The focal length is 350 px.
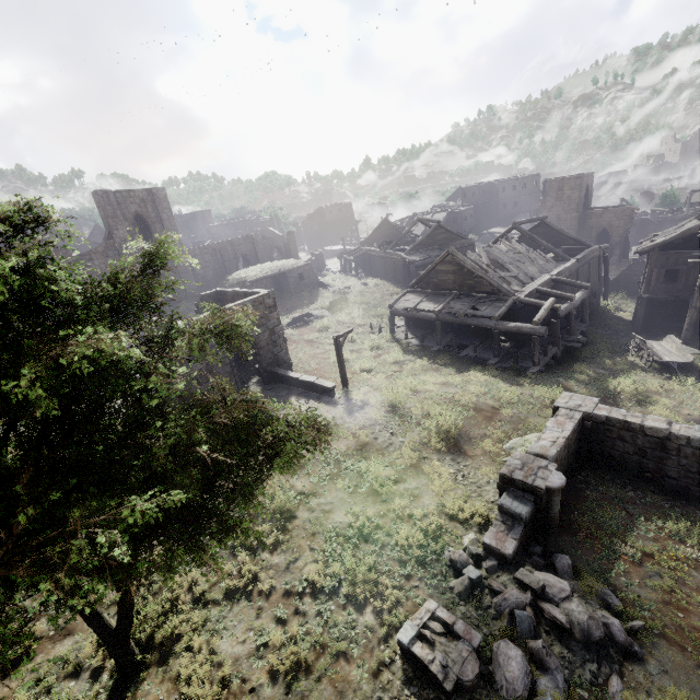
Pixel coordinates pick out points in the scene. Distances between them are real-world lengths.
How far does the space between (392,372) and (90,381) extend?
60.8 ft

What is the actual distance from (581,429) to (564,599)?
6.78 m

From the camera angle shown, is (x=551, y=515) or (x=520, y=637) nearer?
(x=520, y=637)

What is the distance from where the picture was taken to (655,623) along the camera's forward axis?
8312 mm

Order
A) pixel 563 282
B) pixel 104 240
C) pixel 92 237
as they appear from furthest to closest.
pixel 92 237 → pixel 104 240 → pixel 563 282

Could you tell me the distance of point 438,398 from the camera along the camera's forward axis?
57.9ft

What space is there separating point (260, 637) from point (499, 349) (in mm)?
19088

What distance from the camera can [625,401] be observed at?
688 inches

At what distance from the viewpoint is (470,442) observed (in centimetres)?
1507

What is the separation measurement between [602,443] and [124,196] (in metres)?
39.6

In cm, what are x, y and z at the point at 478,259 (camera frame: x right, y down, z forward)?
(909, -638, 2475)

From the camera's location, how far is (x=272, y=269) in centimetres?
3644

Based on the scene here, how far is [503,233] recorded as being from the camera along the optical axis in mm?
30438

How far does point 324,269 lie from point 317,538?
147 ft

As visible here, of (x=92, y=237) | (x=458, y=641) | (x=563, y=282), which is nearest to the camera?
(x=458, y=641)

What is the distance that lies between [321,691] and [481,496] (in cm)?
762

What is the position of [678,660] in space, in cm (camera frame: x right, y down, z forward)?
(727, 686, 774)

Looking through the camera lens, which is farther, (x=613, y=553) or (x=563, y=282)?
(x=563, y=282)

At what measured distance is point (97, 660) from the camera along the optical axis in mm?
8250

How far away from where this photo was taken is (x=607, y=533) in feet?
34.6

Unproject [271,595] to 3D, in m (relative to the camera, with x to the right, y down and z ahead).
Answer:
(-2.14, 6.73, 9.59)

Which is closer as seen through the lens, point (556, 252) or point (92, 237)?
point (556, 252)

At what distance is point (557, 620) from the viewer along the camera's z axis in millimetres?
8125
